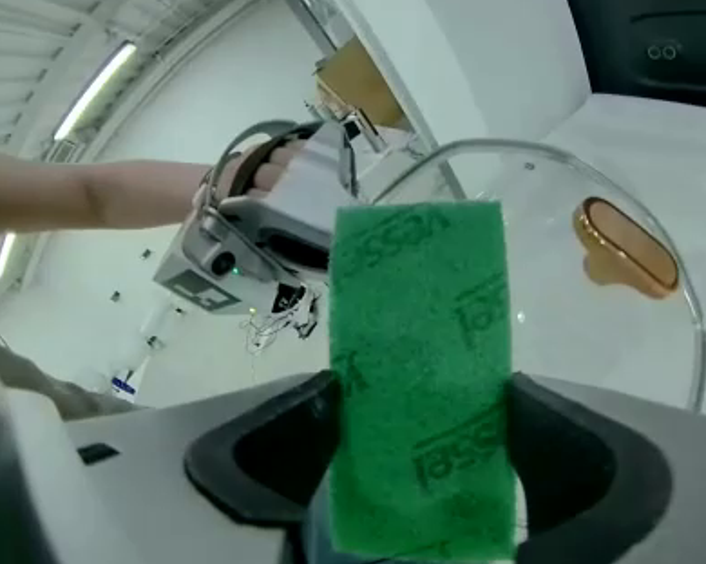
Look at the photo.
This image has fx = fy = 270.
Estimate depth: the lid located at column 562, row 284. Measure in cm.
about 24.0cm
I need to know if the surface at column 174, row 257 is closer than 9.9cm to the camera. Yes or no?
no
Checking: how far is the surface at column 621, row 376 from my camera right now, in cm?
about 17.2cm
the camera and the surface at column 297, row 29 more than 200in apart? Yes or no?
no
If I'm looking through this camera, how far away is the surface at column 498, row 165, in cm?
about 35.1cm
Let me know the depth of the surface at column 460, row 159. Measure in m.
about 0.475m
